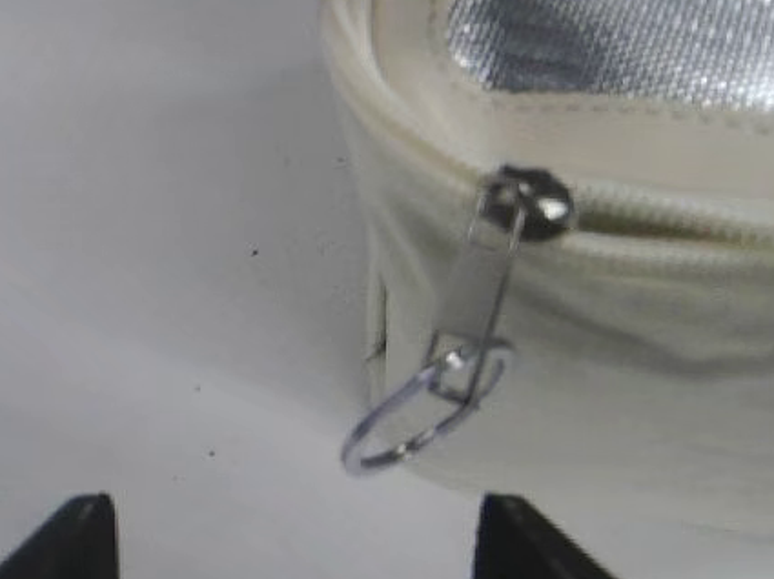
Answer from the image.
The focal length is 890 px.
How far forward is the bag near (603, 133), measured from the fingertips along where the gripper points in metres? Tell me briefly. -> Estimated 0.022m.
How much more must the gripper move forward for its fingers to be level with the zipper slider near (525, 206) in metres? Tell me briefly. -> The zipper slider: 0.011m.
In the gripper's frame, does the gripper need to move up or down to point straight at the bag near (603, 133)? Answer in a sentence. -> It's up in the gripper's frame.
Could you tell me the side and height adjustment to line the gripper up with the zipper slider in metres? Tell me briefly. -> About 0.030m right and 0.044m up.
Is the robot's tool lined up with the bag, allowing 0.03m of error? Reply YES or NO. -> NO
